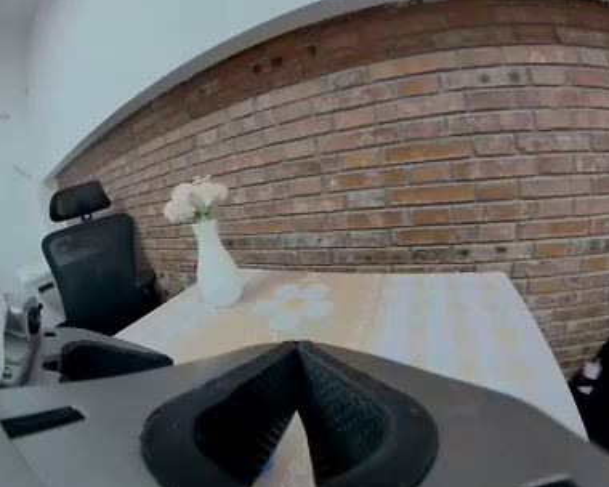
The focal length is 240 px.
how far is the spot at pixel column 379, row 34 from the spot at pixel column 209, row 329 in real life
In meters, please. Approx. 0.847 m.
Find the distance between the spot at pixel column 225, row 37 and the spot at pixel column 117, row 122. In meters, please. Approx. 0.800 m.
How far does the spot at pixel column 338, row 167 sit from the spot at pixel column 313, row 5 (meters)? Approx. 0.439 m.
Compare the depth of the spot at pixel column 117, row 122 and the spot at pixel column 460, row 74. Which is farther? The spot at pixel column 117, row 122.
